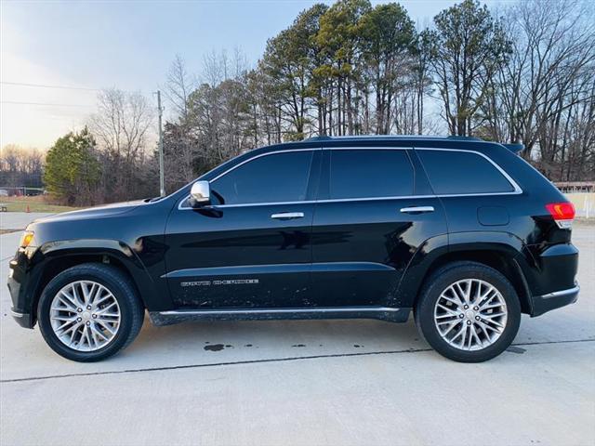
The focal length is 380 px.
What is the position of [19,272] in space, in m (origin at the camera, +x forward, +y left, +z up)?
(3.33, 2.41, -0.43)

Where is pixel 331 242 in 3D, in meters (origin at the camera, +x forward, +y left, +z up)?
(3.27, -0.29, -0.16)

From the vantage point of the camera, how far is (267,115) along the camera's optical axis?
33.6 m

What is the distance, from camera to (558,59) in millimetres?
33188

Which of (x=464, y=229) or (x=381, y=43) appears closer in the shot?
(x=464, y=229)

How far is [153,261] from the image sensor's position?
3266mm

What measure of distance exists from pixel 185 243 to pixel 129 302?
2.28ft

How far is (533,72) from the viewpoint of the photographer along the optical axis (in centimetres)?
3488

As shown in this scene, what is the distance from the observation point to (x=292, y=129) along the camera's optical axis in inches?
1318

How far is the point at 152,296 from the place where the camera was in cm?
330

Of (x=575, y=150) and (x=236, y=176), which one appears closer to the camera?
(x=236, y=176)

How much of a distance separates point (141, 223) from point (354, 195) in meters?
1.85

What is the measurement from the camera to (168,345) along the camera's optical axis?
12.2ft

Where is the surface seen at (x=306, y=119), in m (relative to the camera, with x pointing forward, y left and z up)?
(33.12, -0.76, 8.97)

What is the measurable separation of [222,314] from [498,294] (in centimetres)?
238

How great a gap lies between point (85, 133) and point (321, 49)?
3067cm

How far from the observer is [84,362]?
3328mm

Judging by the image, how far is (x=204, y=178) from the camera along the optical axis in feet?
11.0

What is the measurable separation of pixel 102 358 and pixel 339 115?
103 ft

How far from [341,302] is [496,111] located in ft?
123
